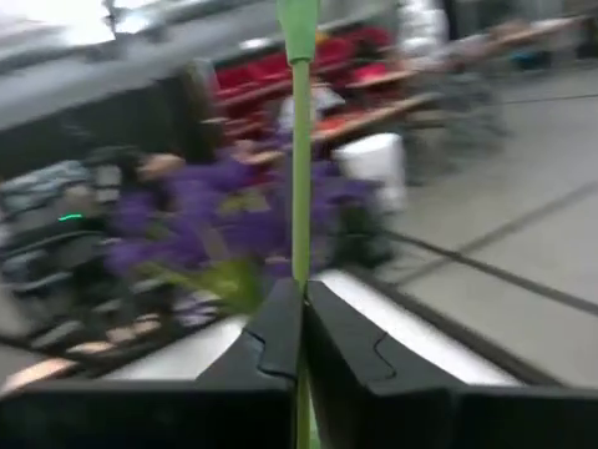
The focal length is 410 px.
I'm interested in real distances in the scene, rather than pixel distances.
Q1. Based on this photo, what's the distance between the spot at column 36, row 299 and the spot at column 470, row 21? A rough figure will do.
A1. Approximately 174 inches.

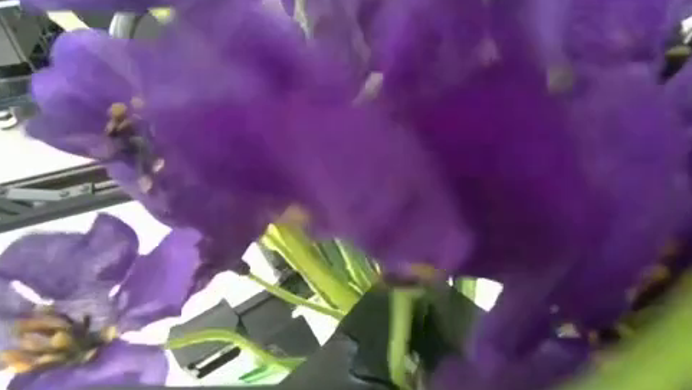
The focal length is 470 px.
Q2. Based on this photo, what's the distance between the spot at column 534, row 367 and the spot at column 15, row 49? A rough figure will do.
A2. Approximately 108 inches.

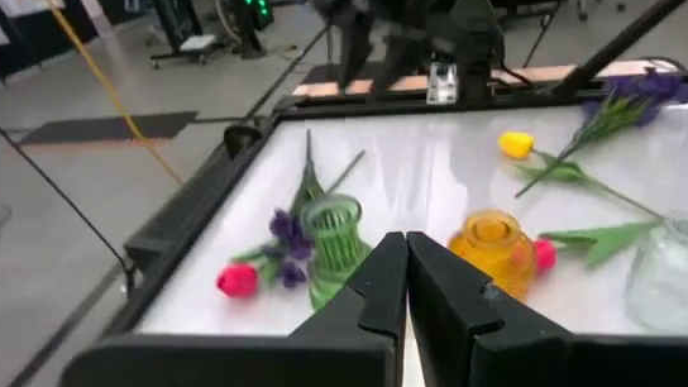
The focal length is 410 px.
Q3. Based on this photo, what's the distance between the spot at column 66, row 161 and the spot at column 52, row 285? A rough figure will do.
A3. Approximately 53 inches.

